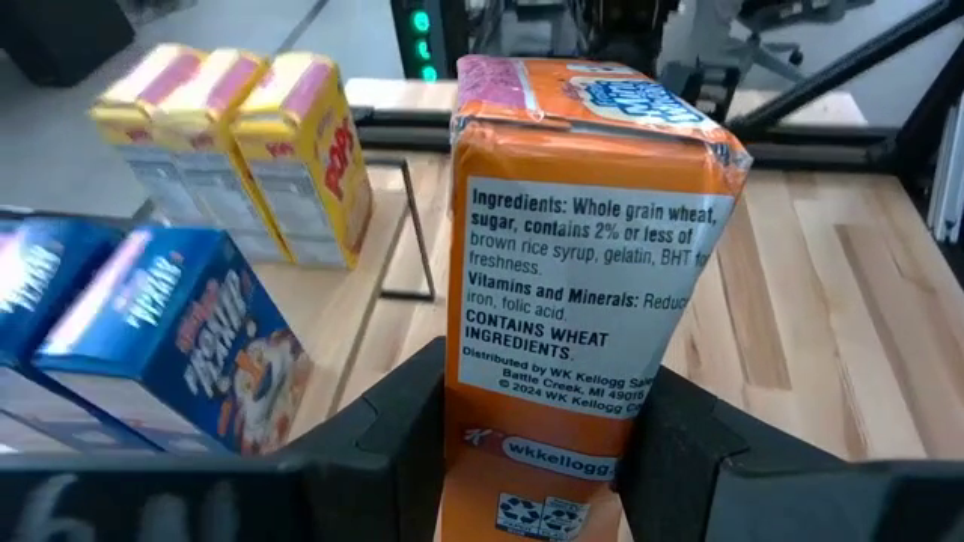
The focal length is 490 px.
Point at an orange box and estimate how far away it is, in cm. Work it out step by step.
Position in the image: (582, 286)
Edges: (447, 297), (685, 304)
Size in the image = √((685 - 447)² + (304 - 297)²) = 238 px
Real size ≈ 3.3 cm
Distance from the camera = focal length × real size / size in the image = 490 × 3.3 / 238 = 6.8 cm
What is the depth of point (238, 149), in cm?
28.4
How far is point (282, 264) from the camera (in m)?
0.357
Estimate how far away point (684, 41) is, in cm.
40.0
